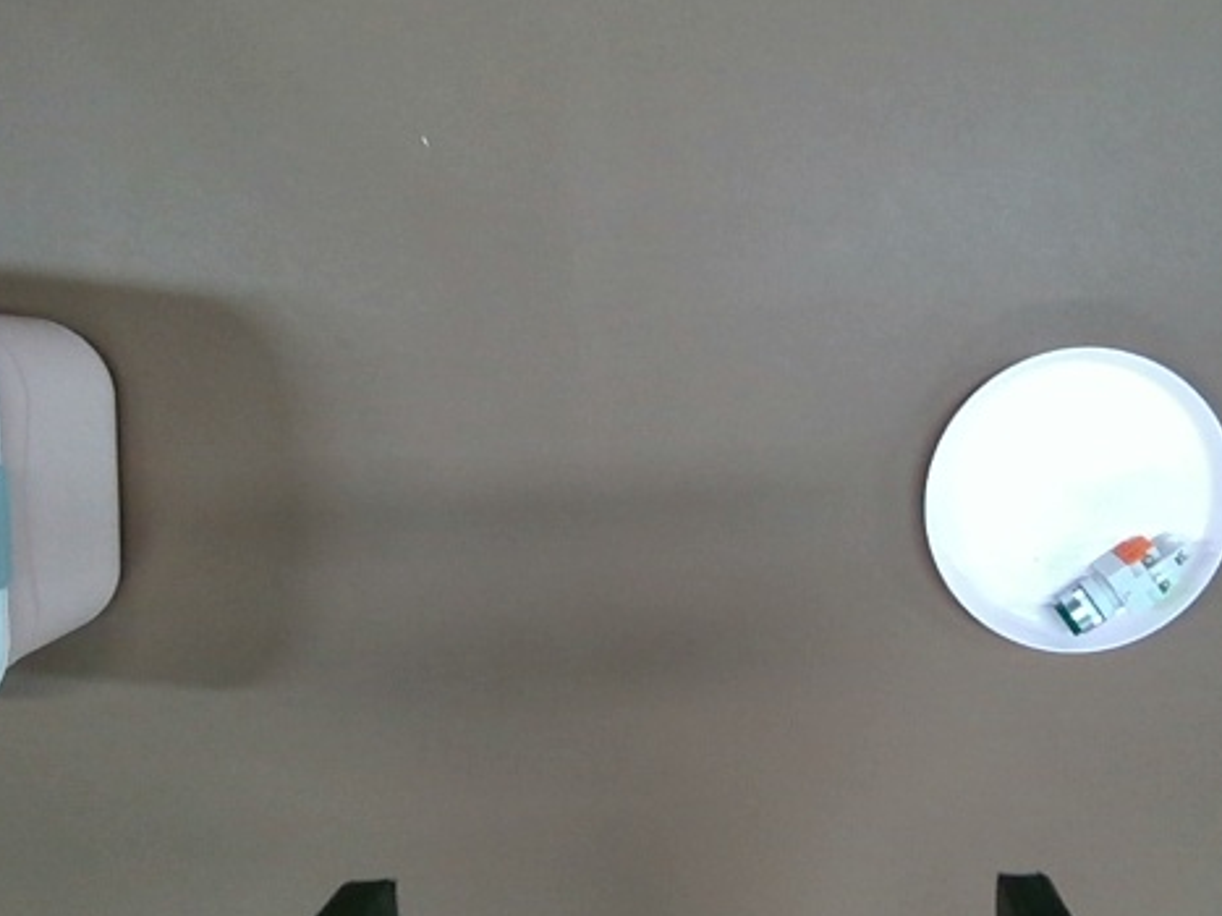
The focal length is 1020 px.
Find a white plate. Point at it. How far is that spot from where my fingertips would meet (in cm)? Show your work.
Where the fingertips would meet: pixel (697, 896), depth: about 16.4 cm
White plate: pixel (1082, 451), depth: about 61.2 cm
Forward = object depth - fingertip depth = 61.2 - 16.4 = 44.8 cm
Right of the fingertips: about 20.3 cm
Down from the fingertips: about -10.6 cm
Straight-line distance = sqrt(forward^2 + right^2 + down^2) = sqrt(44.8^2 + 20.3^2 + (-10.6)^2) = 50.3 cm
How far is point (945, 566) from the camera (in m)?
0.617
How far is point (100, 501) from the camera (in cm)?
61.2
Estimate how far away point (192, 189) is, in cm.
60.9
